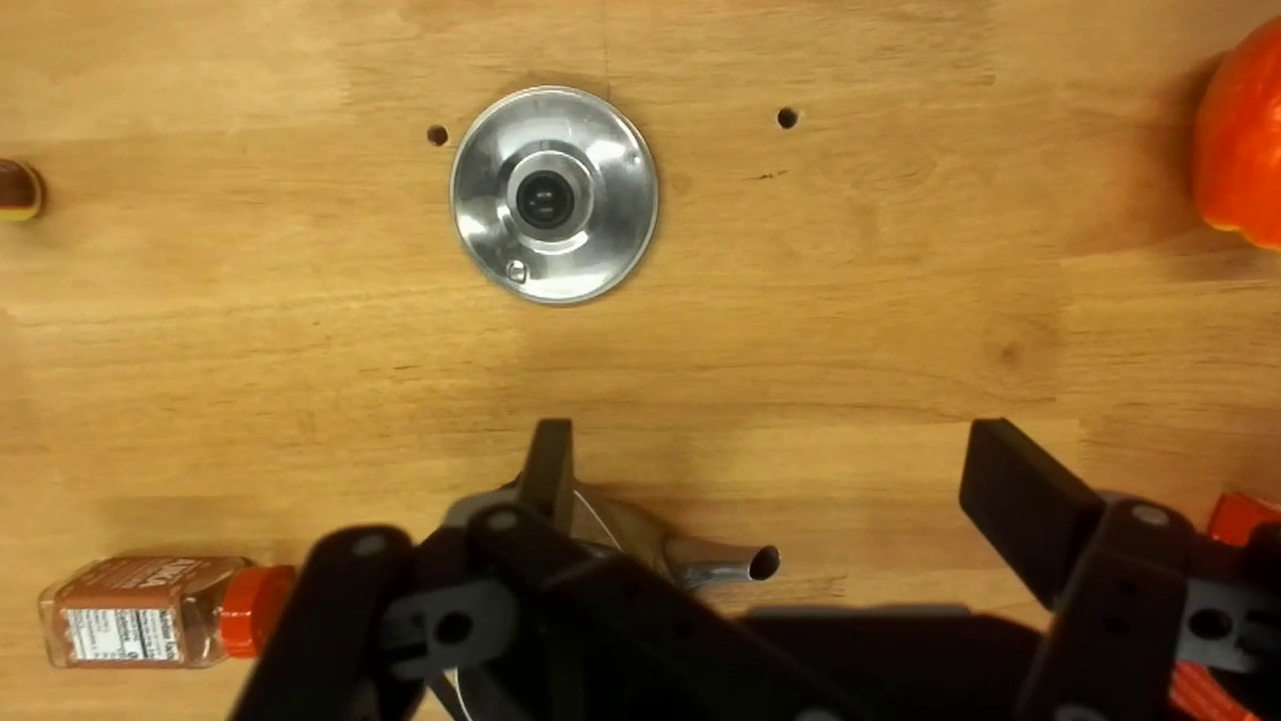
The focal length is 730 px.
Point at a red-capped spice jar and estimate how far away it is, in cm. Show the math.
Location: (148, 612)
Edges: (167, 557), (167, 667)
Apparent size = 667 - 557 = 110 px
Physical size ~ 5.4 cm
Depth = focal length * physical size / apparent size = 730 * 5.4 / 110 = 35.8 cm
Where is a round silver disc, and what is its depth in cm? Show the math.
Location: (553, 183)
Edges: (553, 86), (553, 303)
Apparent size = 303 - 86 = 217 px
Physical size ~ 9.6 cm
Depth = focal length * physical size / apparent size = 730 * 9.6 / 217 = 32.3 cm
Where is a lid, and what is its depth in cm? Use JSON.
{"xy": [260, 587], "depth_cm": 35.8}
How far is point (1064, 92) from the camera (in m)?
0.320
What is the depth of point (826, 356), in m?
0.350
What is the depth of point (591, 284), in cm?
33.9
